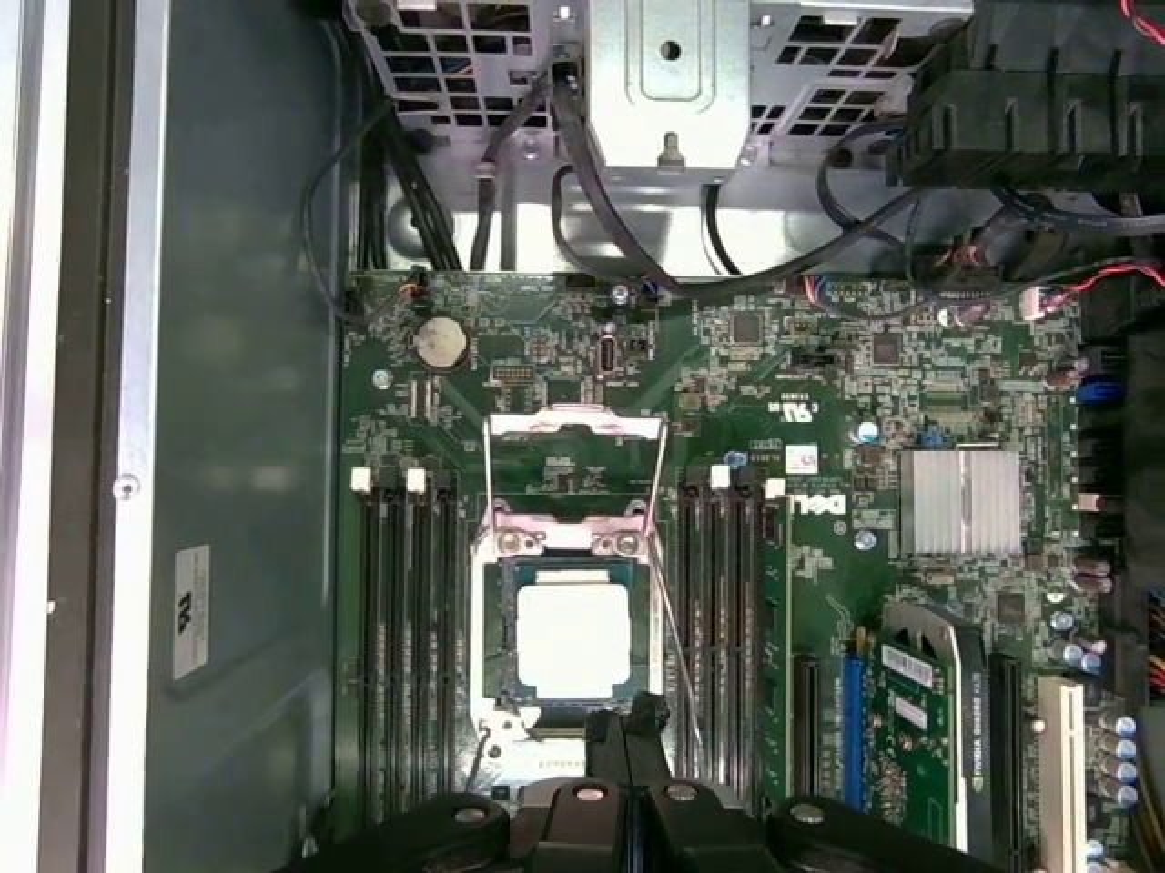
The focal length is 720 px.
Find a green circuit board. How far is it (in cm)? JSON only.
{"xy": [761, 382], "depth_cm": 29.4}
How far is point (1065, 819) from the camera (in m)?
0.282
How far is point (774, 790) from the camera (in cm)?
28.0
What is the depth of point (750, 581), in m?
0.285
